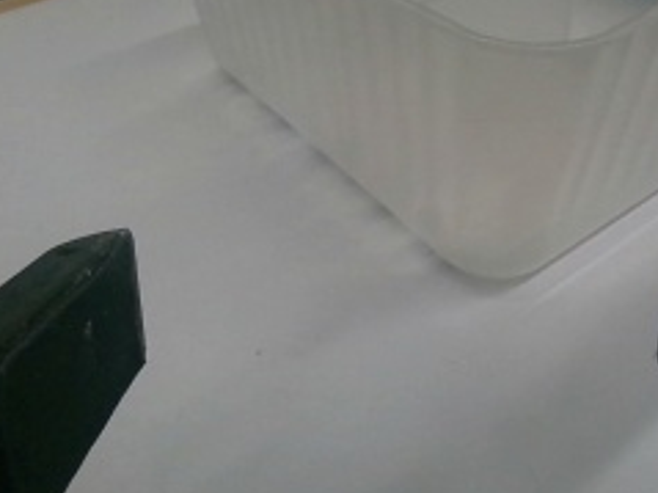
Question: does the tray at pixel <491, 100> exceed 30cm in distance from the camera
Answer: No.

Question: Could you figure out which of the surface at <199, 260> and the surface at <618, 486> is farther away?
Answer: surface at <199, 260>

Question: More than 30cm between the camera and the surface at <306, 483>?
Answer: No.

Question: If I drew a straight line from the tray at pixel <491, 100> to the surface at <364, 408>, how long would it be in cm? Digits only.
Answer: 9.9

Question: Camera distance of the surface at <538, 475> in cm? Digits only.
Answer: 16.7

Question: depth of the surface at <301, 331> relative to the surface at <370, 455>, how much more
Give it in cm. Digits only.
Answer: 3.2

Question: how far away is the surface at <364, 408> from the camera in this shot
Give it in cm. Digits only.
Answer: 18.6

